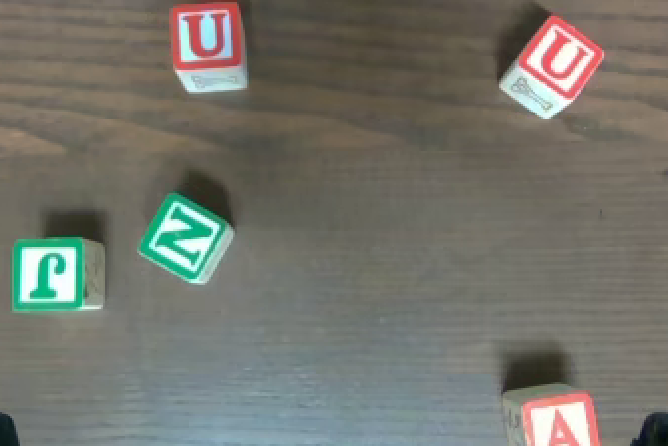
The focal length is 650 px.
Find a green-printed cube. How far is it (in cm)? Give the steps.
Pixel: (185, 241)
Opposite edges: (153, 220), (218, 258)
Size in pixels = sqrt((218 - 153)^2 + (258 - 220)^2) = 75 px
Real size: about 3.2 cm
Depth = focal length * real size / size in pixels = 650 * 3.2 / 75 = 27.7 cm
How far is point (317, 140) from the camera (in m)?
0.31
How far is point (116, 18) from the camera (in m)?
0.32
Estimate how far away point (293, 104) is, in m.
0.31
